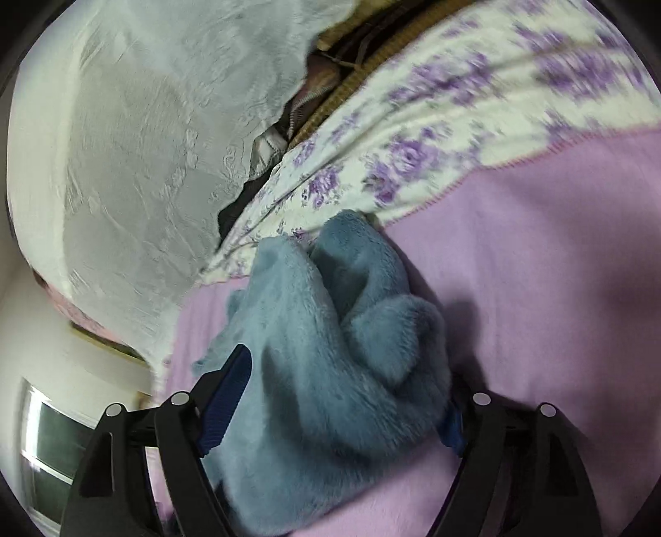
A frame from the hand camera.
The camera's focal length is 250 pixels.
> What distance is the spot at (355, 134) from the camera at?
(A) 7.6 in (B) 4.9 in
A
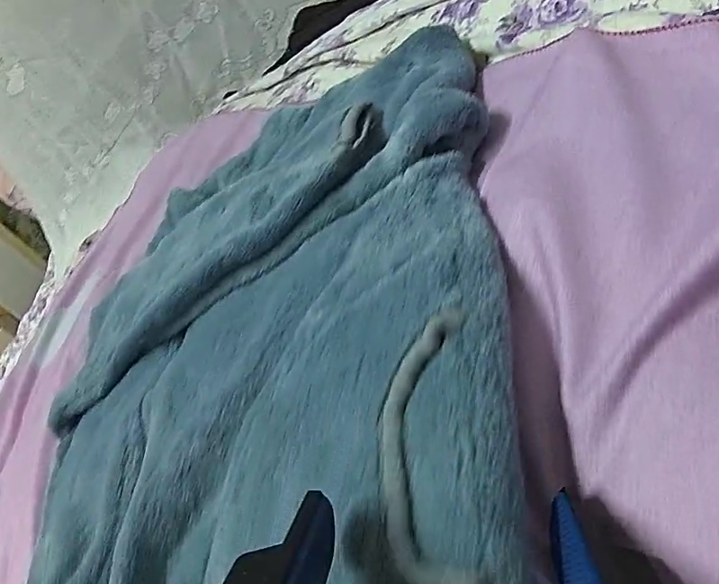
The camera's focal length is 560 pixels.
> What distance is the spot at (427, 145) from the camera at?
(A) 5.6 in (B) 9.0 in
B
